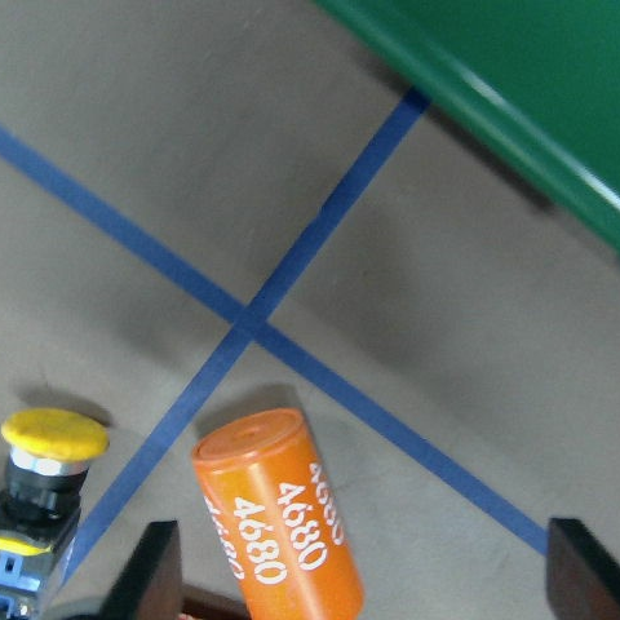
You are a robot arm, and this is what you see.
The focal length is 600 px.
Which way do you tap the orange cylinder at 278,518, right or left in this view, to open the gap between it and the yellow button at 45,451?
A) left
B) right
B)
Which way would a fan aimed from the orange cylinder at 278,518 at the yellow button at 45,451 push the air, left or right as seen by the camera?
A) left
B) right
A)
